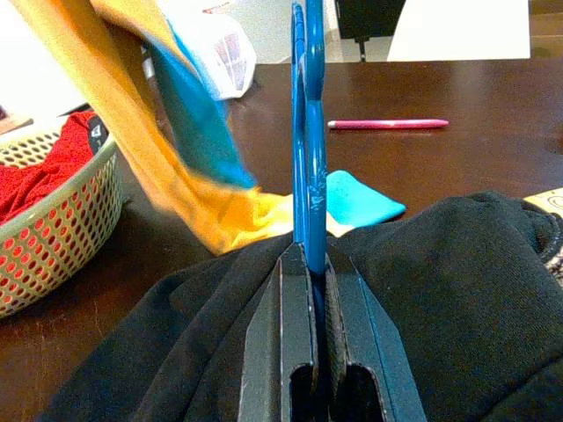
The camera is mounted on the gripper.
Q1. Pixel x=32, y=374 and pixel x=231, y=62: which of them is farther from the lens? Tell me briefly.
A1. Pixel x=231, y=62.

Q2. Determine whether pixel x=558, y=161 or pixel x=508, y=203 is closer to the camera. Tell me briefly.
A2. Pixel x=508, y=203, by the look of it.

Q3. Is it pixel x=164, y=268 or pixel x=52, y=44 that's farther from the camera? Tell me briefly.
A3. The farther one is pixel x=164, y=268.

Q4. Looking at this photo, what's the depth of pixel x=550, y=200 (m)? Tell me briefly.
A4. 0.279 meters, roughly.

